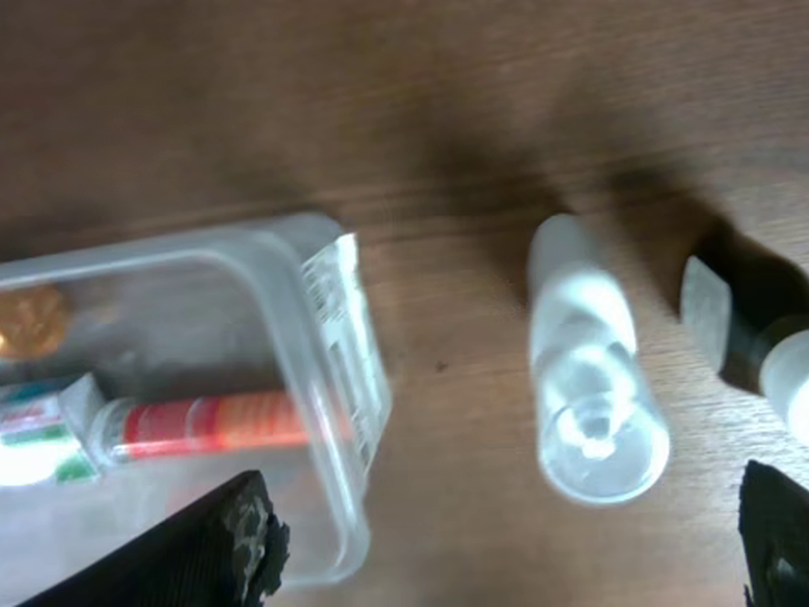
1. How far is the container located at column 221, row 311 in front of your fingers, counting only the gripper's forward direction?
17.4 cm
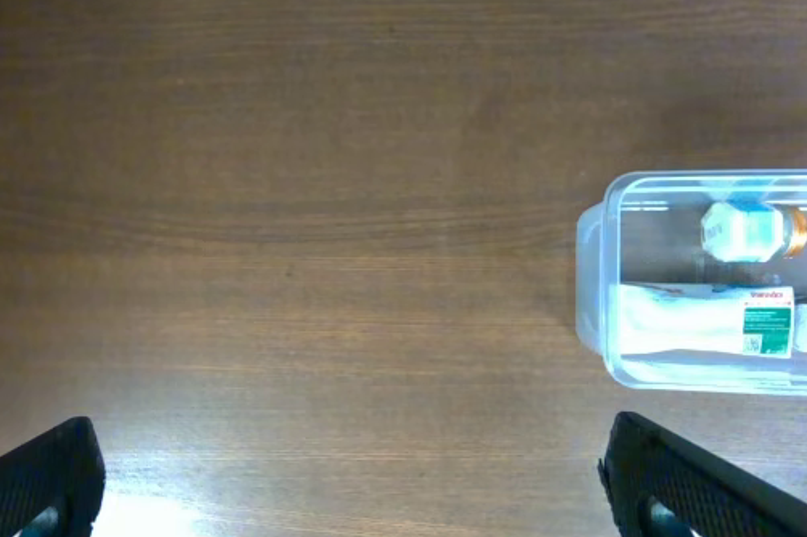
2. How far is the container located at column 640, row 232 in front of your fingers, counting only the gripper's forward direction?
30.9 cm
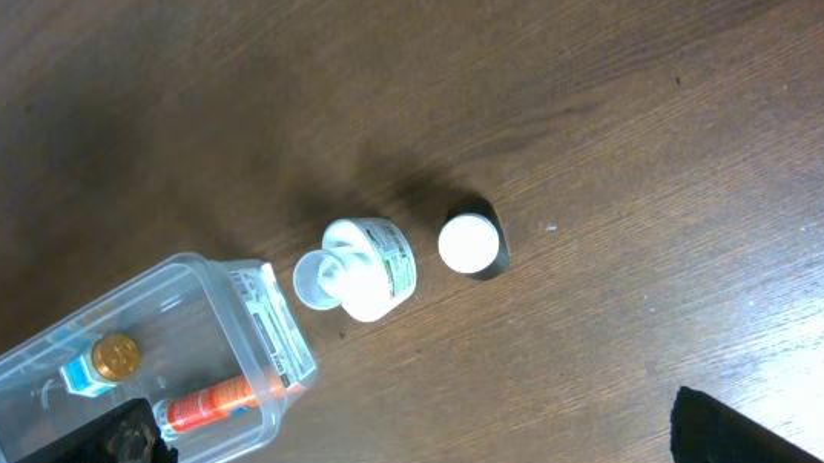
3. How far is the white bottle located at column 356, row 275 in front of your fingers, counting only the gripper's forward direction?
16.9 cm
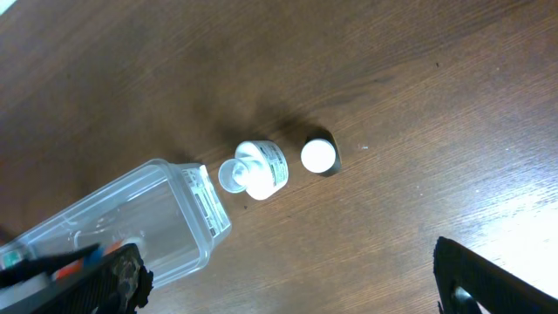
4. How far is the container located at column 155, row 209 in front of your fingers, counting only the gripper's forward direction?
28.3 cm
